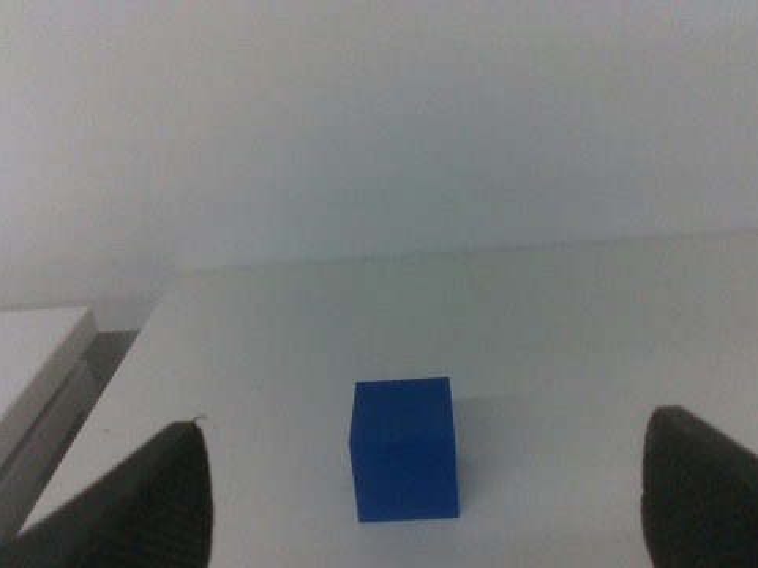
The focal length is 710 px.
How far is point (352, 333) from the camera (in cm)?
52.7
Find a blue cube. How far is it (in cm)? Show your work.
Pixel: (400, 426)
Endpoints: (398, 381), (406, 518)
Size in the image = sqrt((406 - 398)^2 + (518 - 381)^2) = 137 px
Physical size: about 6.8 cm
Distance from the camera = focal length * physical size / size in the image = 710 * 6.8 / 137 = 35.2 cm
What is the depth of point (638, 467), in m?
0.38
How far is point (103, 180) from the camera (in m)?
0.60
